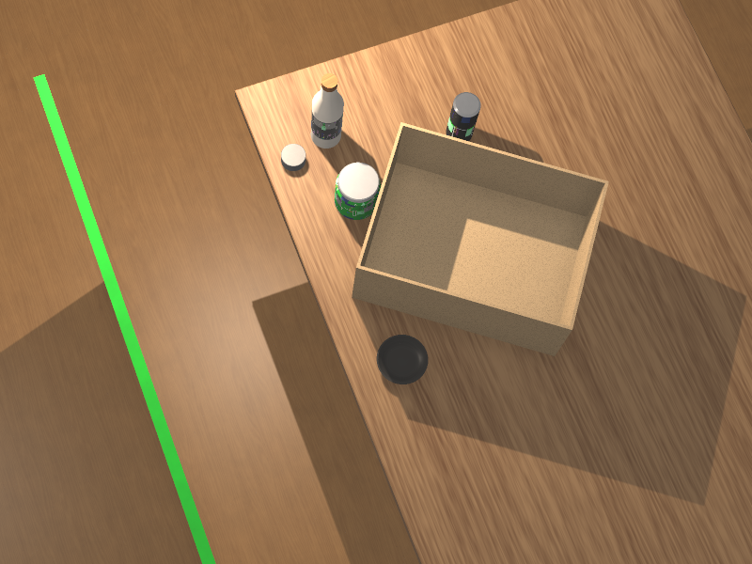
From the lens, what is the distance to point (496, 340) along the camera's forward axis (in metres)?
2.62

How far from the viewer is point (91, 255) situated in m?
3.48

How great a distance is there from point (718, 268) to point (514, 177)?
443 mm

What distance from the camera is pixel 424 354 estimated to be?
2582 mm

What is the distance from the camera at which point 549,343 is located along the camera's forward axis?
2.55 m

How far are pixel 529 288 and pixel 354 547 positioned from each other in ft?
3.12

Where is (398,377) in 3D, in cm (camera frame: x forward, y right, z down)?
(257.4, 4.1, 17.8)

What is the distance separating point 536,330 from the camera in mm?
2506

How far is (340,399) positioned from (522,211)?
89.8cm

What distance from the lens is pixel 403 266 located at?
2.65 m

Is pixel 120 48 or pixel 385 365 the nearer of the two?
pixel 385 365

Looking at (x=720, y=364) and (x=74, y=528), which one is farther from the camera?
(x=74, y=528)

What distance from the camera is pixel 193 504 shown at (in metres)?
2.21

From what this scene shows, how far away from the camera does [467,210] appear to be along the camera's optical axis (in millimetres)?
2695

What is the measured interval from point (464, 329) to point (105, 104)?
1.44 meters

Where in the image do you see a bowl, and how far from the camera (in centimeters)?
(402, 359), 258.7 centimeters

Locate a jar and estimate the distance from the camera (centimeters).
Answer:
[356,191], 259.1 centimeters

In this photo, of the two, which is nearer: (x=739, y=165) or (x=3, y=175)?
(x=739, y=165)

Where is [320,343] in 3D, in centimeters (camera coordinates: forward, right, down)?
(344.2, -13.9, 15.3)
